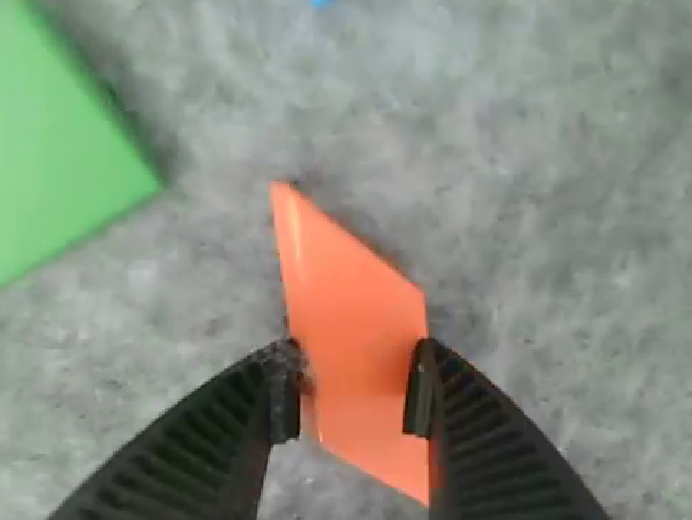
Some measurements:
[request] distance camera the orange parallelogram @ column 352, row 310
Measure in centimetres.
[reply] 12.1
[request] What's the distance from my viewpoint to the green square @ column 7, row 178 (centimetres)?
[reply] 10.4
[request] From the camera's point of view, is pixel column 7, row 19 more than 20 cm away? (yes/no)
[reply] No.
[request] Depth comparison between pixel column 375, row 316 and pixel column 454, row 427: which is farther?
[reply] pixel column 375, row 316
[request] Find the depth of pixel column 353, row 316. Measure in centimetres.
[reply] 12.1
